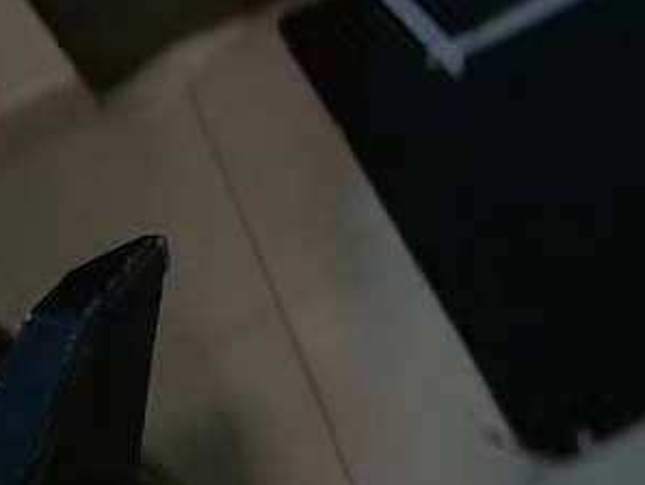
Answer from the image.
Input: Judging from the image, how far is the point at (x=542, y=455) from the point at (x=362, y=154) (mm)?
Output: I'd say 452 mm.
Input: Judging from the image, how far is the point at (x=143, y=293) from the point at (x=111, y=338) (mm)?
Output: I'd say 15 mm.
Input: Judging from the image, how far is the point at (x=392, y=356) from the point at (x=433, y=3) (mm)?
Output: I'd say 577 mm.
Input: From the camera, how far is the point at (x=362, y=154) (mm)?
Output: About 1128 mm from the camera.
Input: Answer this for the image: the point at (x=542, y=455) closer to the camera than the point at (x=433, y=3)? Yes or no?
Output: Yes
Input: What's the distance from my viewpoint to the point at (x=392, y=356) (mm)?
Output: Depth: 937 mm.
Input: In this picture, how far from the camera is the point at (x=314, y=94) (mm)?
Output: It's 1233 mm away.
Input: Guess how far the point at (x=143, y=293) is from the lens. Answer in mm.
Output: About 108 mm.
